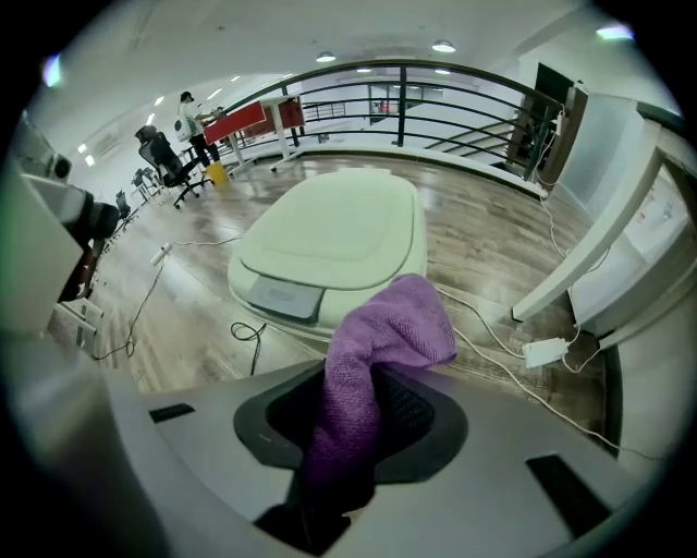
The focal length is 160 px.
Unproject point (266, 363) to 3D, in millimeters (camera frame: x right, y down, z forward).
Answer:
(-275, 264, 463)

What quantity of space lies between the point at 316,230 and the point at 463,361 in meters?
0.543

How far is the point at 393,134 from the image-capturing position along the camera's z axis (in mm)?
1398

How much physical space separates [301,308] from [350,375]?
5.8 centimetres

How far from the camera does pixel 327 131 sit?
158.2 cm

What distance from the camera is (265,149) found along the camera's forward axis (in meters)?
2.055

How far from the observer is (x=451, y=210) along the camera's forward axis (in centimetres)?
86.6

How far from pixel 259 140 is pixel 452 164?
288.9 centimetres

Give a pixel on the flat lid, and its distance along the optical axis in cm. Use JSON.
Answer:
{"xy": [328, 234], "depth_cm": 15.3}

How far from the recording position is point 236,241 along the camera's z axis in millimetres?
849

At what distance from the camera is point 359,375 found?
0.304 ft

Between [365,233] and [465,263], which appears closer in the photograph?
[365,233]

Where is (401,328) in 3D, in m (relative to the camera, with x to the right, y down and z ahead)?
(0.033, 0.032, 0.106)

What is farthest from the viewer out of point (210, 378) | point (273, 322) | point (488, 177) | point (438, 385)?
point (488, 177)

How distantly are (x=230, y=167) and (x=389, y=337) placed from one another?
3.573 metres

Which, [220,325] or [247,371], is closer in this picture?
[247,371]

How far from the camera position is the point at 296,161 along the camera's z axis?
5.490ft

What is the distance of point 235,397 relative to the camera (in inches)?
1.97
